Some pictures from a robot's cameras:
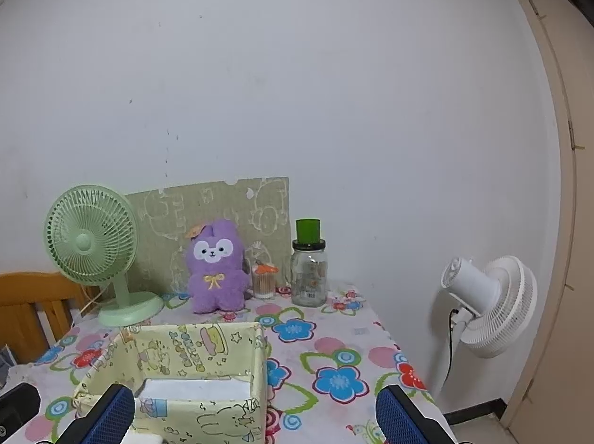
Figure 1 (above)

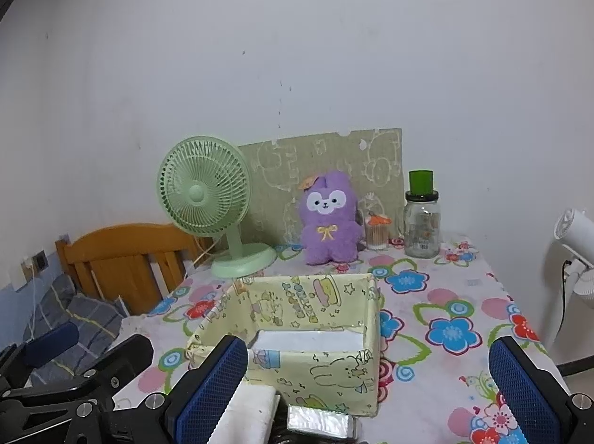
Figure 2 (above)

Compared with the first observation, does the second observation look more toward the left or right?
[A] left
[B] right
[A] left
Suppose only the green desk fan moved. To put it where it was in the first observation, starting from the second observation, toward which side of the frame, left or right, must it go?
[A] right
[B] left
[B] left
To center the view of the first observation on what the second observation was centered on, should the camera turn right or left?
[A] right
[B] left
[B] left
